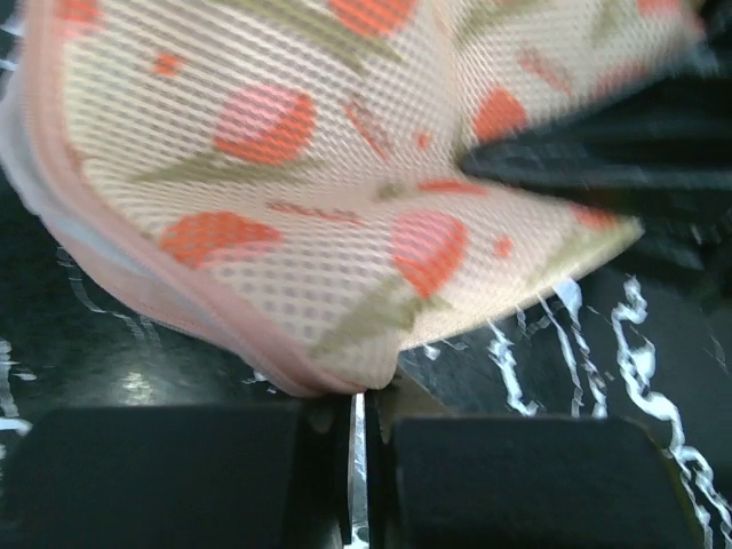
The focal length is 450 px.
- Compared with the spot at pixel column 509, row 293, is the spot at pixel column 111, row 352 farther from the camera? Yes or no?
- Yes.
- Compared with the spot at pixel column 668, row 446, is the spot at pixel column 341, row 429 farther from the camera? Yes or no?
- No.
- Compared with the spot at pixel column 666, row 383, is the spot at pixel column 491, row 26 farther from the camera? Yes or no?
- No.
